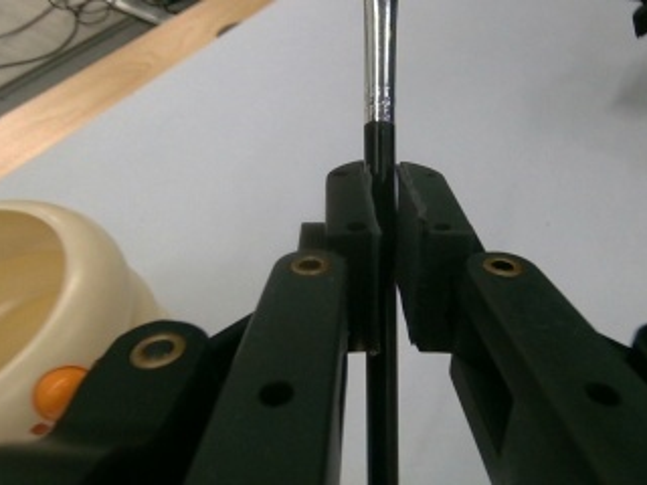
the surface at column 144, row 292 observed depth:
19.0 cm.
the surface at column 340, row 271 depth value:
7.7 cm.
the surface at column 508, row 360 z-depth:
6.1 cm.
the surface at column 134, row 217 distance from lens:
30.0 cm.
